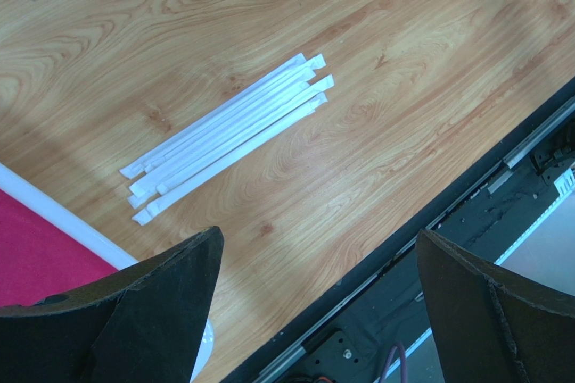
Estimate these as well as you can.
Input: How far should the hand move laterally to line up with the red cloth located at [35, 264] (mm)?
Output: 219 mm left, more or less.
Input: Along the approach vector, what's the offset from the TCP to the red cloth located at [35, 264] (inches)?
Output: 1.8 in forward.
